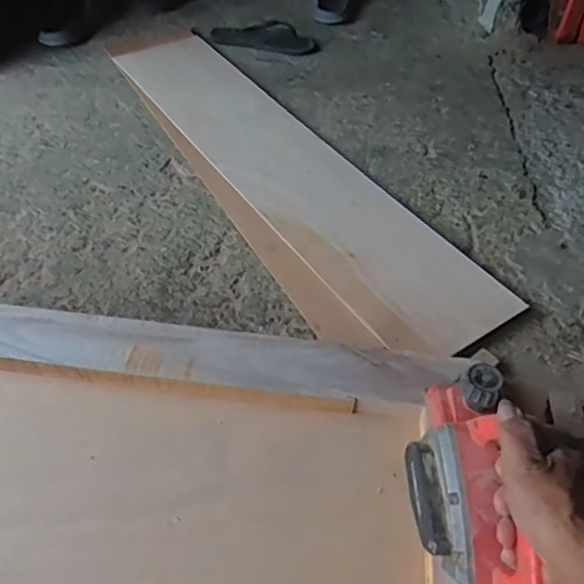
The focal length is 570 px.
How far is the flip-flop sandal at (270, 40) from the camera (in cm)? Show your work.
Opposite edges: (211, 30), (316, 46)
Real size: about 26.7 cm
Size in the image = sqrt((316 - 211)^2 + (46 - 30)^2) = 106 px
Depth = focal length * real size / size in the image = 570 * 26.7 / 106 = 143.6 cm
